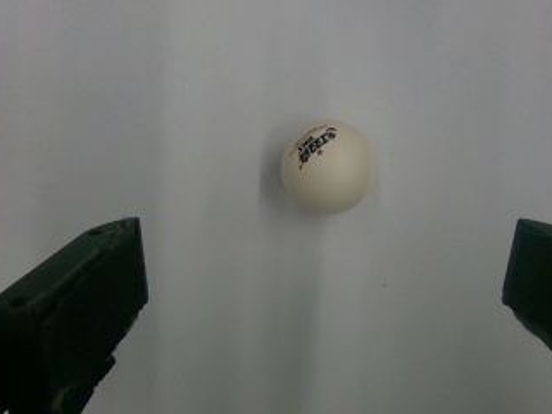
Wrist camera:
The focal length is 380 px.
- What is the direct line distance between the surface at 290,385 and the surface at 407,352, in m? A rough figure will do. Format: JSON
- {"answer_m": 0.06}
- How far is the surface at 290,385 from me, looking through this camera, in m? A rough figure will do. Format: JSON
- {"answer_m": 0.19}
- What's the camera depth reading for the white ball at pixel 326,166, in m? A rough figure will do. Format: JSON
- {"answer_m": 0.14}
